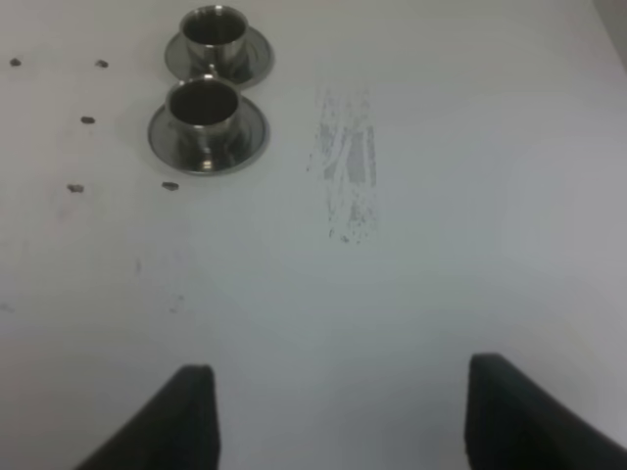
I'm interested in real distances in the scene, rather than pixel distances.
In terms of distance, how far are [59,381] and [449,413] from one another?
23.9 cm

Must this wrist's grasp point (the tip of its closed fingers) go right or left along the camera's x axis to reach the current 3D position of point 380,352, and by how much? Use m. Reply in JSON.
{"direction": "right", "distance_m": 0.039}

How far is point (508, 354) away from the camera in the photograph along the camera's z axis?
1.274ft

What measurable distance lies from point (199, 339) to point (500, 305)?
0.203 m

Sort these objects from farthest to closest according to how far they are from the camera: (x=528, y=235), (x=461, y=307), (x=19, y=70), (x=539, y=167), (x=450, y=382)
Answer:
(x=19, y=70) → (x=539, y=167) → (x=528, y=235) → (x=461, y=307) → (x=450, y=382)

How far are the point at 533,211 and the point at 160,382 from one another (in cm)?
29.8

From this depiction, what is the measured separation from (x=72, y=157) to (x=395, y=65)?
0.294 metres

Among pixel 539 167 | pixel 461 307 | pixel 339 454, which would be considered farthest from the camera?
pixel 539 167

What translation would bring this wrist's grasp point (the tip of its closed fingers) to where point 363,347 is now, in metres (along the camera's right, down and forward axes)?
(0.029, 0.042, 0.267)

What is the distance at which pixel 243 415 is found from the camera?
1.179 ft

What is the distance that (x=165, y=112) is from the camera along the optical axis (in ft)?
1.623

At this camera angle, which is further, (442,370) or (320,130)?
(320,130)

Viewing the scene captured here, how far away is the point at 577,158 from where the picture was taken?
0.494m

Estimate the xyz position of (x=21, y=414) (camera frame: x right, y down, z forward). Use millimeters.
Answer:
(-174, 106, 357)

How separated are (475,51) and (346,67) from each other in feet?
0.416

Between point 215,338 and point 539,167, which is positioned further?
point 539,167

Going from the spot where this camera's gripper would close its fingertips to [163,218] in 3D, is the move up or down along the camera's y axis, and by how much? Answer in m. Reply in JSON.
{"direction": "up", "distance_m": 0.043}

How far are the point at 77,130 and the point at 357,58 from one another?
0.257 m

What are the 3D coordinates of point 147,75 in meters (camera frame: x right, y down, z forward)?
(-0.150, -0.143, 0.538)

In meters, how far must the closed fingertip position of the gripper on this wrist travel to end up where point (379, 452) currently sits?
0.250

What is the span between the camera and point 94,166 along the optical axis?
0.472 m

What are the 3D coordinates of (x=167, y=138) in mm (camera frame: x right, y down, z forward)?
(-119, -78, 478)

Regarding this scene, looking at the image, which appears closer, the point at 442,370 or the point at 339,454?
the point at 339,454

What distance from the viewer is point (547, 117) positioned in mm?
523

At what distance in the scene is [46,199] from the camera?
17.78 inches

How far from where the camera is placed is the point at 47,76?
532 mm

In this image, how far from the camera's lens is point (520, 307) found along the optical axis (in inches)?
16.08
